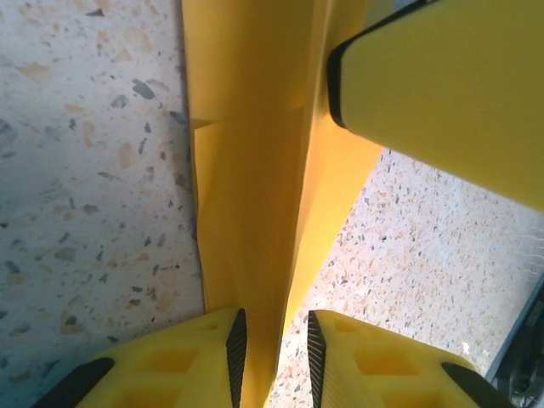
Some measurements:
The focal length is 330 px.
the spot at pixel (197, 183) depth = 8.1 cm
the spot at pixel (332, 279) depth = 12.3 cm
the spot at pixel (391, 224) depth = 14.6 cm
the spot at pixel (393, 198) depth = 14.5 cm
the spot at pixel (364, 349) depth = 6.9 cm
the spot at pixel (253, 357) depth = 10.0 cm
